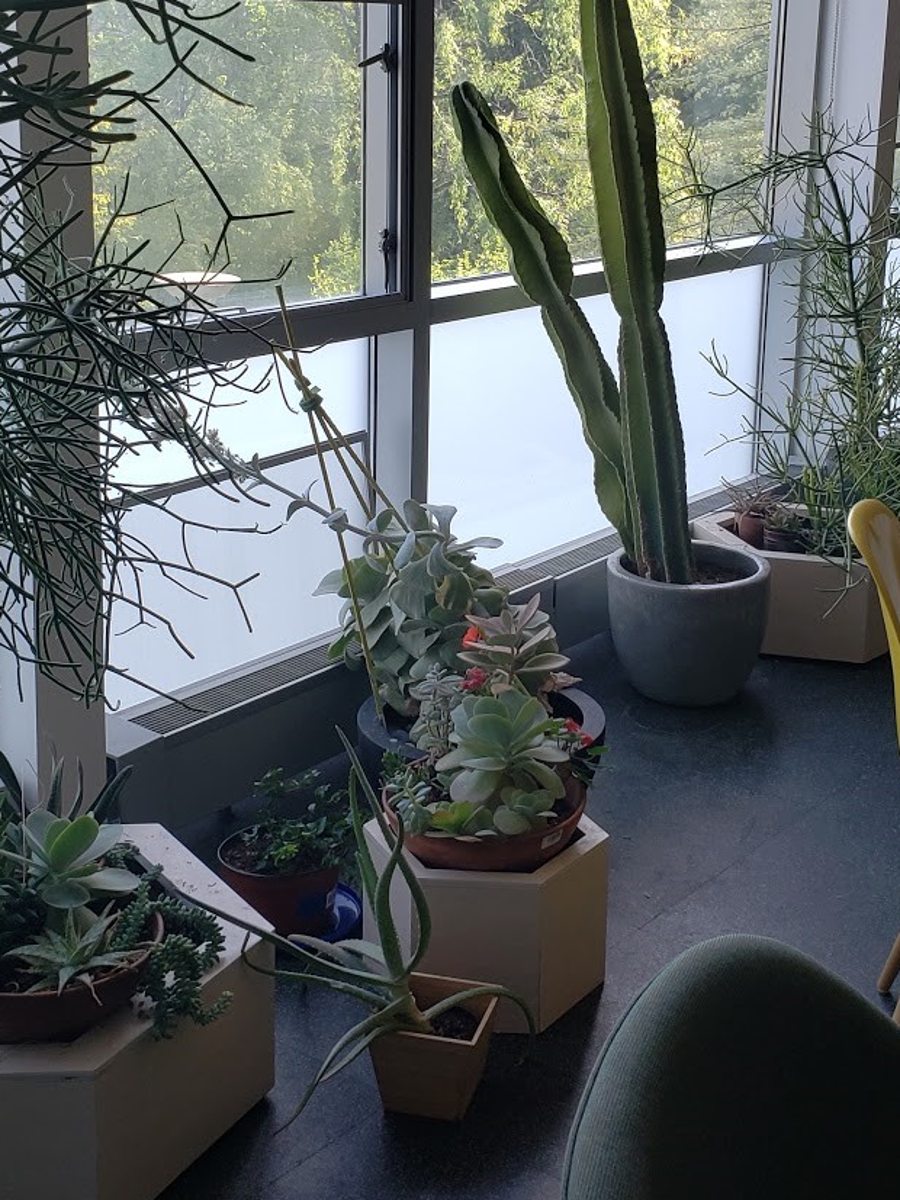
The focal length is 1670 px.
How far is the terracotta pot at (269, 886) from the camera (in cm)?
273.0
